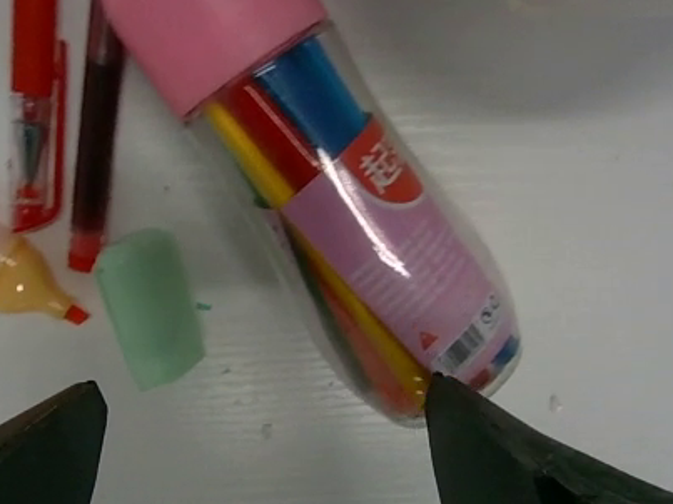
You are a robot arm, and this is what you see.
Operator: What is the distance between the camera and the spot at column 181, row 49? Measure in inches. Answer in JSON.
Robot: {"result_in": 5.4}
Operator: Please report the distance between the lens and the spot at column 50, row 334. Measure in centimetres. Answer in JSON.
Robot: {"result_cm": 18.8}
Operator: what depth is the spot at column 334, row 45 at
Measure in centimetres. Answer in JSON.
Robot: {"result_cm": 15.4}
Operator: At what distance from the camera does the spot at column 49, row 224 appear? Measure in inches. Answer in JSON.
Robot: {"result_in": 7.0}
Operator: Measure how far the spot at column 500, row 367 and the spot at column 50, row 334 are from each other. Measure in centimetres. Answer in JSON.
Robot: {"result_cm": 12.7}
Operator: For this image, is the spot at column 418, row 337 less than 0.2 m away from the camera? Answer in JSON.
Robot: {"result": true}
